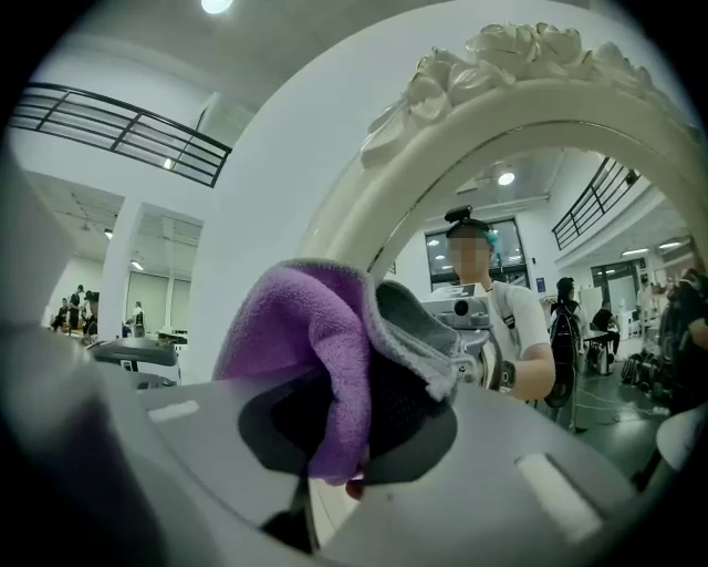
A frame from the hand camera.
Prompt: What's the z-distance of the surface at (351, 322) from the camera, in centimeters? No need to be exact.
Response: 9 cm

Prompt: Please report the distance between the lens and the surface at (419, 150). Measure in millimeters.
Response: 81 mm

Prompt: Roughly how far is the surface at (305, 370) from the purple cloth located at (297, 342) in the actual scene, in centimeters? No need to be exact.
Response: 2 cm

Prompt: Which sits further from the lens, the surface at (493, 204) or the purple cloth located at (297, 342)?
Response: the surface at (493, 204)

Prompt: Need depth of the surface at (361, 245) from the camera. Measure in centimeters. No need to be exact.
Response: 10 cm

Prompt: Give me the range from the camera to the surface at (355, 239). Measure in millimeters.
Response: 101 mm

